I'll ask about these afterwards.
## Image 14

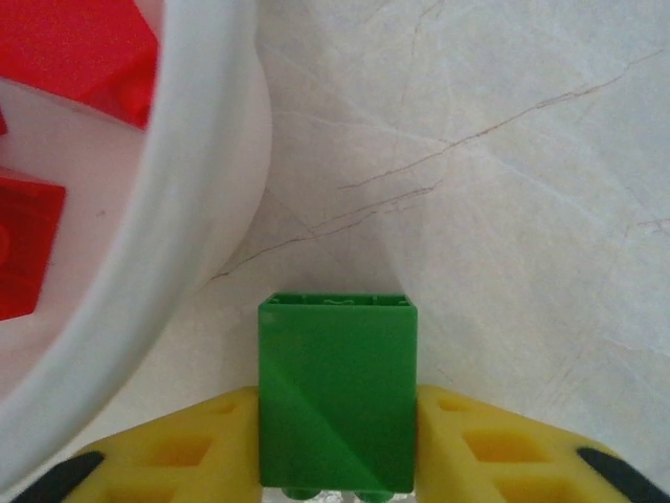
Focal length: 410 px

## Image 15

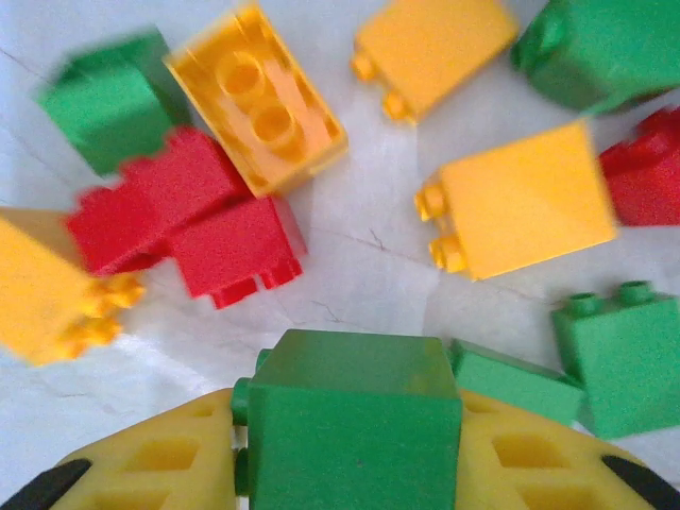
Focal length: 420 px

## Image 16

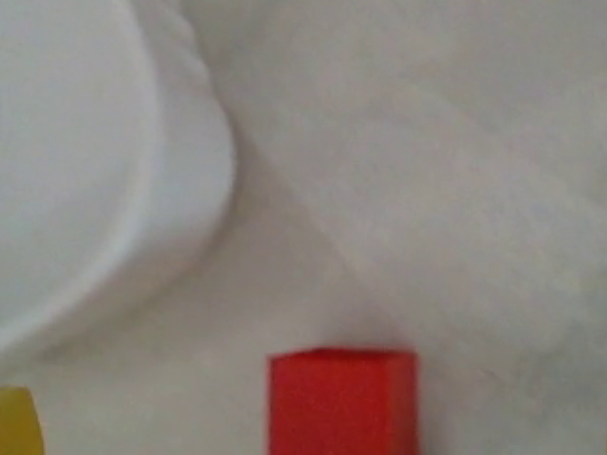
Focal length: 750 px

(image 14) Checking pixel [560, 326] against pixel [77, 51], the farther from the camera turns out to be pixel [560, 326].
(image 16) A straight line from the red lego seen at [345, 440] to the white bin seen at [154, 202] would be 7.4 cm long.
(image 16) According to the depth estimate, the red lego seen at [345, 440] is 18.7 cm from the camera.
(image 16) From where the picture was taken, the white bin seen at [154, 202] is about 18.0 cm away.
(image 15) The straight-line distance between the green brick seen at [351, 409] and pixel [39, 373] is 14.4 cm.
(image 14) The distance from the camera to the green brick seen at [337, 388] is 8.0 cm.
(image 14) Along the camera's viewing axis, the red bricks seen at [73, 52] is 6.2 cm out.
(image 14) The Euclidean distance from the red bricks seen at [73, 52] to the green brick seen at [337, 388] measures 7.2 cm.
